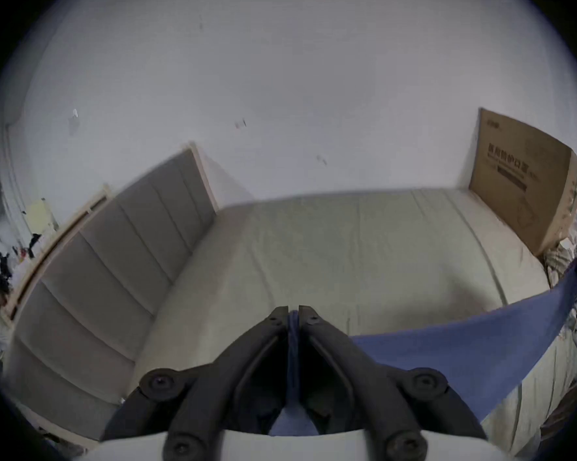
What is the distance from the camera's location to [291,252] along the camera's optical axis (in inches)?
23.43

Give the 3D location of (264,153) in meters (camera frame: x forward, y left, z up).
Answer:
(0.796, 0.109, 0.350)

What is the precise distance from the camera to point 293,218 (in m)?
0.752

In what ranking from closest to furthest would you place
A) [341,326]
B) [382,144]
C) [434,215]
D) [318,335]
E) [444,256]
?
[318,335]
[341,326]
[444,256]
[434,215]
[382,144]

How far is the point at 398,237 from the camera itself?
55.7 cm

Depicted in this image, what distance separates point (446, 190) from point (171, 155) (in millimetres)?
1486

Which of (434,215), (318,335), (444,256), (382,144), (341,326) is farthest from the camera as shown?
(382,144)

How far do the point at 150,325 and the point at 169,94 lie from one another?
97.6 cm

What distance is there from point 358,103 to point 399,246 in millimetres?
595

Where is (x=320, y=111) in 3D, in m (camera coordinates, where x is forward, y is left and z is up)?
(0.663, -0.129, 0.495)

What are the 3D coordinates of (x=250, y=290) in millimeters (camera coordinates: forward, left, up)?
(498, 107, -169)

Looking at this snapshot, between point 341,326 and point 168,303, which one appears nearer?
point 341,326

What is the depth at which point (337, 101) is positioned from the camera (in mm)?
628

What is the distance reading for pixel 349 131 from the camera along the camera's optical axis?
701 millimetres

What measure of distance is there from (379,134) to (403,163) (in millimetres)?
194

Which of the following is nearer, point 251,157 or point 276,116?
point 276,116

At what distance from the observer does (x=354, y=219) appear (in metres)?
0.674

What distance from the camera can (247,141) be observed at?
765mm

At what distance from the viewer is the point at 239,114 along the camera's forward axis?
69.1 cm

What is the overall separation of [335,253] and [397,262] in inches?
7.54

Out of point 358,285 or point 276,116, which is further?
point 276,116

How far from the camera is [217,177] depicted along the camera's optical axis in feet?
2.885

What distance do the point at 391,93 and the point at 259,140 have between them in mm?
623
